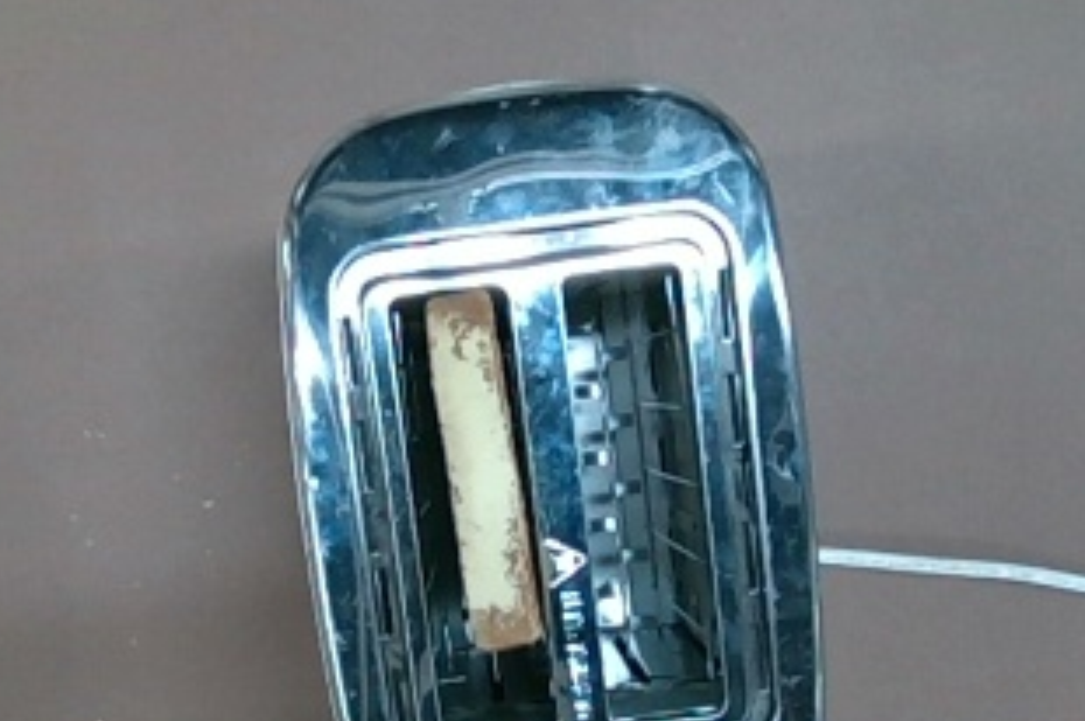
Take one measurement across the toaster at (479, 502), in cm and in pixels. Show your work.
Real size: about 15.6 cm
Opposite edges: (301, 526), (808, 458)
Size in pixels = sqrt((808 - 301)^2 + (526 - 458)^2) = 512 px
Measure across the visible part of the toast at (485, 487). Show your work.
Real size: about 10.8 cm
Opposite edges: (457, 296), (509, 649)
Size in pixels = sqrt((509 - 457)^2 + (649 - 296)^2) = 357 px
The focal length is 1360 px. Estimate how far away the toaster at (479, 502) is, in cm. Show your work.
Depth = focal length * real size / size in pixels = 1360 * 15.6 / 512 = 41.4 cm
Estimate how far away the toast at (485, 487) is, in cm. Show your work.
Depth = focal length * real size / size in pixels = 1360 * 10.8 / 357 = 41.1 cm
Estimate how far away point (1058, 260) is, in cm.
57.9
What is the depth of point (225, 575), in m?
0.596
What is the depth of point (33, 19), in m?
0.570
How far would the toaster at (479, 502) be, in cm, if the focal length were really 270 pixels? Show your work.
Depth = focal length * real size / size in pixels = 270 * 15.6 / 512 = 8.2 cm
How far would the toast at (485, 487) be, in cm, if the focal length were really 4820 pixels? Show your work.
Depth = focal length * real size / size in pixels = 4820 * 10.8 / 357 = 145.8 cm
